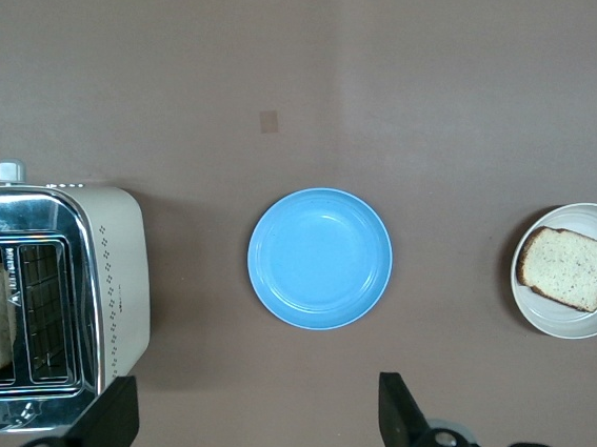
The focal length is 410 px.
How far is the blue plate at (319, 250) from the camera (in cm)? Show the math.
Actual size ≈ 19.7 cm
Edges: (269, 309), (370, 208)
Size in pixels = √((370 − 269)² + (309 − 208)²) = 143 px
Distance from the camera = focal length × actual size / size in pixels = 410 × 19.7 / 143 = 56.5 cm
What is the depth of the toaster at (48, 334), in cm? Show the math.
Actual size ≈ 24.4 cm
Edges: (46, 187), (50, 428)
Size in pixels = √((50 − 46)² + (428 − 187)²) = 241 px
Distance from the camera = focal length × actual size / size in pixels = 410 × 24.4 / 241 = 41.5 cm
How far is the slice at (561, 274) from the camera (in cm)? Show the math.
Actual size ≈ 9.9 cm
Edges: (553, 299), (577, 234)
Size in pixels = √((577 − 553)² + (299 − 234)²) = 69 px
Distance from the camera = focal length × actual size / size in pixels = 410 × 9.9 / 69 = 58.8 cm
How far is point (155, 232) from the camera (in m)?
0.570
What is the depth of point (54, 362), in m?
0.425
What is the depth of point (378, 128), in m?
0.564
